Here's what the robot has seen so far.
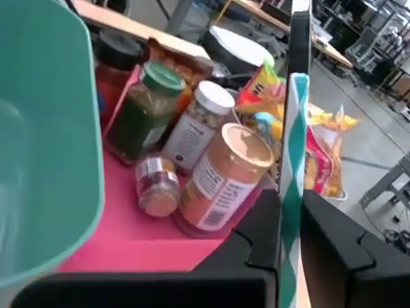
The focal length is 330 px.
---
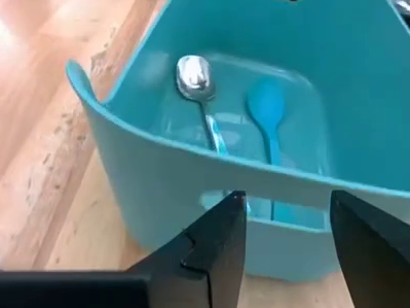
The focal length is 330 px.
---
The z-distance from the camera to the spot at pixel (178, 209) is 153 mm.
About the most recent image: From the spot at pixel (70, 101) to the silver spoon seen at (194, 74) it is 110 mm.
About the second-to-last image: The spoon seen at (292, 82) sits 92 mm from the camera.
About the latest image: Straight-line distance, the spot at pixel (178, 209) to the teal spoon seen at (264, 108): 191 mm.
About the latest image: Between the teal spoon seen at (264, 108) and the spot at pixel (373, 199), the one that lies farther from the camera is the teal spoon seen at (264, 108).
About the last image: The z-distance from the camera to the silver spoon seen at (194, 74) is 321 mm.
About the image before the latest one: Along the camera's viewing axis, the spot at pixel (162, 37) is 709 mm out.
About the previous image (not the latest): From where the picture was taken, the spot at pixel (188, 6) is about 2390 mm away.
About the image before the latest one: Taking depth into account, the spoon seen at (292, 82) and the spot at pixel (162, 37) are 666 mm apart.
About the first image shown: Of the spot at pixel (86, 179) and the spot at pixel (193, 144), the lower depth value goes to the spot at pixel (86, 179).
